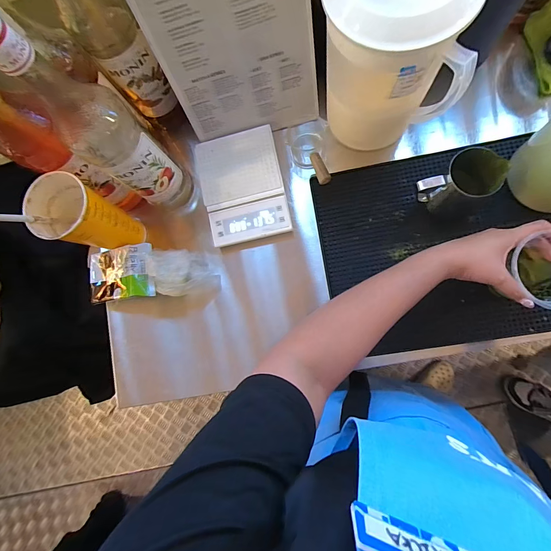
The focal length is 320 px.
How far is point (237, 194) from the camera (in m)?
0.508
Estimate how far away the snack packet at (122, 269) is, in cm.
49.6
